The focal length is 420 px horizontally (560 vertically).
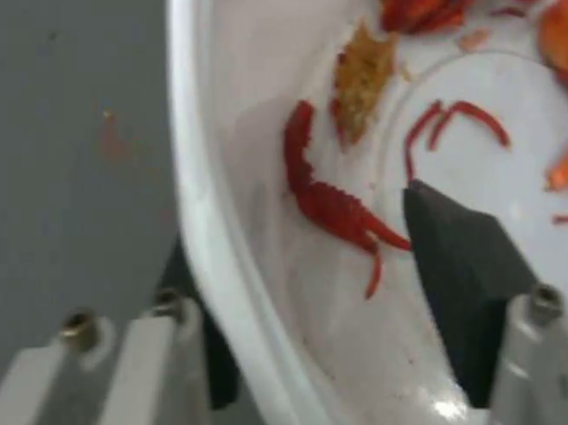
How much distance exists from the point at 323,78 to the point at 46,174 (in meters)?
0.097

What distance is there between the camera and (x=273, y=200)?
13.8cm

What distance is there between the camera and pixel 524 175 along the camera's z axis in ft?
0.536

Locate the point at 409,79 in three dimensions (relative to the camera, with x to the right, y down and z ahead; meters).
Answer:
(0.048, -0.039, 0.161)

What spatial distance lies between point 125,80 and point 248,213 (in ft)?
0.207

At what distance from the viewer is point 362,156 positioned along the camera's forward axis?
14.5 cm

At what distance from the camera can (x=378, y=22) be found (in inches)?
6.35

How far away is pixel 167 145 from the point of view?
152mm

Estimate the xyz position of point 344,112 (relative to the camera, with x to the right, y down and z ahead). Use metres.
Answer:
(0.021, -0.026, 0.145)

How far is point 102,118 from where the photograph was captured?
151 mm

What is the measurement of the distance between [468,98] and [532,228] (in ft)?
0.150

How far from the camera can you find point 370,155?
0.146m

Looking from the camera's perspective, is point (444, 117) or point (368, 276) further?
point (444, 117)

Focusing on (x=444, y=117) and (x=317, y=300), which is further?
(x=444, y=117)

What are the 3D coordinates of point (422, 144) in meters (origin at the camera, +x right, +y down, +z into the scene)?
(0.053, -0.020, 0.160)

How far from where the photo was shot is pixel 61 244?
5.39 inches

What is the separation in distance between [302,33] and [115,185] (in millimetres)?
75

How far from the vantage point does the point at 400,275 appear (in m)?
0.138

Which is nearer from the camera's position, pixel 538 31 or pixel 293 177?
pixel 293 177

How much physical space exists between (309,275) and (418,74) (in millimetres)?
76

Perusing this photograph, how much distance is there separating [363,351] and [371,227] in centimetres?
3.0
